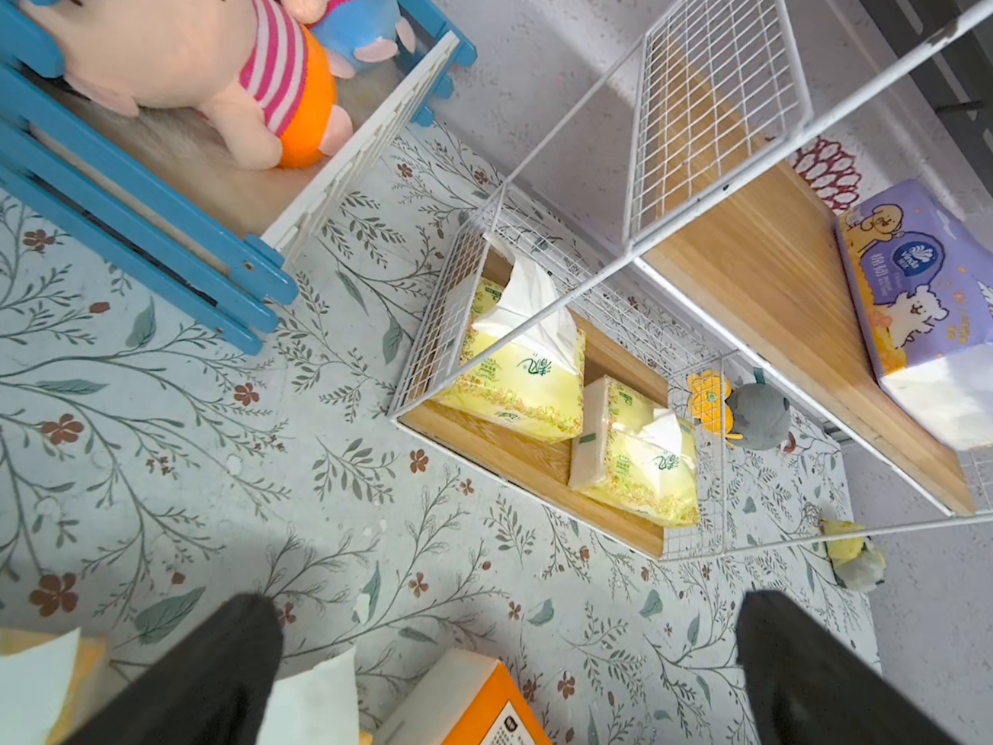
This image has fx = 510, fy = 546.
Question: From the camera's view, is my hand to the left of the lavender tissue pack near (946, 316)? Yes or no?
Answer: yes

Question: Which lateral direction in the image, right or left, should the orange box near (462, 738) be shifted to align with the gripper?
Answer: right

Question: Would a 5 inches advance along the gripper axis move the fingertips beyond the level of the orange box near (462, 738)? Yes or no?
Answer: yes

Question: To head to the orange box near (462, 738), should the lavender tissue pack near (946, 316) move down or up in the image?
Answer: down

